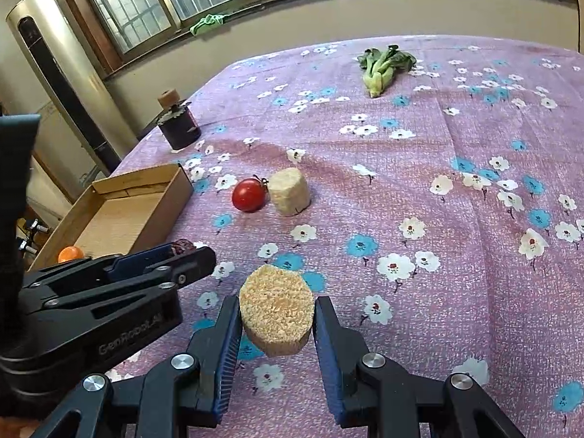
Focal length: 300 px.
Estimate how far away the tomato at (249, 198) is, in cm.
29.1
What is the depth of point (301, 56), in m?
0.588
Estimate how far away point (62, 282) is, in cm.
13.9
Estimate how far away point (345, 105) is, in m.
0.363
